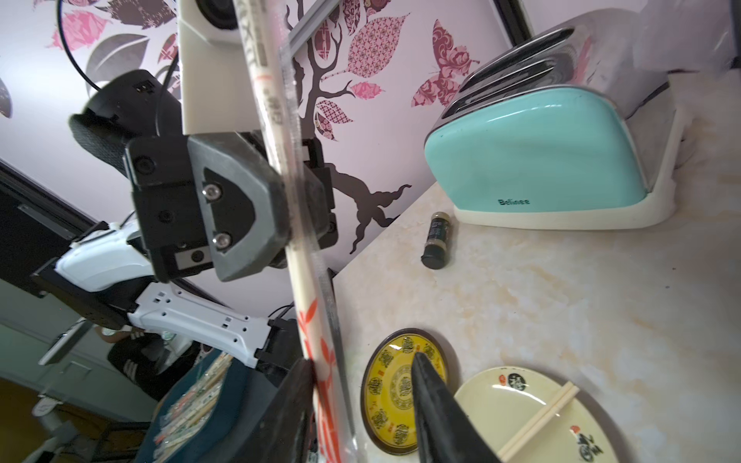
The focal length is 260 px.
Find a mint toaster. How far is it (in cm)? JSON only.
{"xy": [552, 143], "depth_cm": 28.7}
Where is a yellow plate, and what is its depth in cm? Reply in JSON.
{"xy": [387, 409], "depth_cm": 37.5}
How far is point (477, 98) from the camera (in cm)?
35.3
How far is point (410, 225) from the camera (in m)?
0.63
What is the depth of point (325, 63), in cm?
57.8
